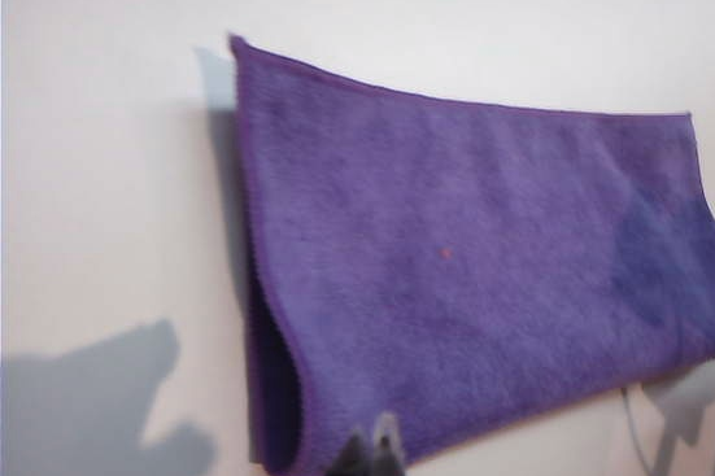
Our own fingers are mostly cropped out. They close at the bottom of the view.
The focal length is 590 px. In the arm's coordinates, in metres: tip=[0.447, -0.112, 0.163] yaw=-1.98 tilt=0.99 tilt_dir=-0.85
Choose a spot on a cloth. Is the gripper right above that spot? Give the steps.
Cloth: pixel (476, 266)
Spot straight below the gripper: (190, 444)
Error right in the image ≈ 0.108 m
Error up in the image ≈ 0.075 m
Image right, in the arm's axes = (cos(yaw), sin(yaw)) = (cos(-1.98), sin(-1.98)) = (-0.398, -0.917)
Image up, in the arm's axes = (-sin(yaw), cos(yaw)) = (0.917, -0.398)
Move = error right × image right + error up × image up = 0.108 × (-0.398, -0.917) + 0.075 × (0.917, -0.398) = (0.026, -0.129) m
Target = tip + move = (0.447, -0.112) + (0.026, -0.129) = (0.473, -0.241) m
Length of the move = √(0.026² + (-0.129)²) = 0.132 m
Lined up (within 0.02 m)? 0.132 ≥ 0.02, so no
